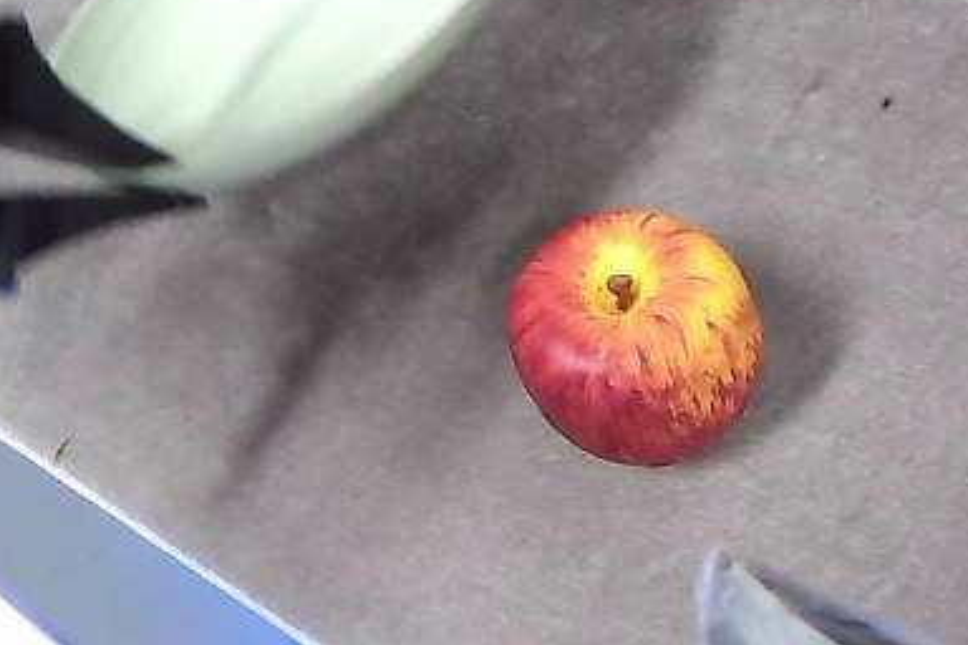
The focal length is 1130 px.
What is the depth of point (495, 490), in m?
0.378
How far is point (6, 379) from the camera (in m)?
0.495
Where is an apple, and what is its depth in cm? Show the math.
Pixel: (639, 333)
Opposite edges: (635, 210), (635, 464)
Size in the image = 464 - 210 = 254 px
Physical size ~ 7.4 cm
Distance = focal length * physical size / size in the image = 1130 * 7.4 / 254 = 32.9 cm
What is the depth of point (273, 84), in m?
0.410
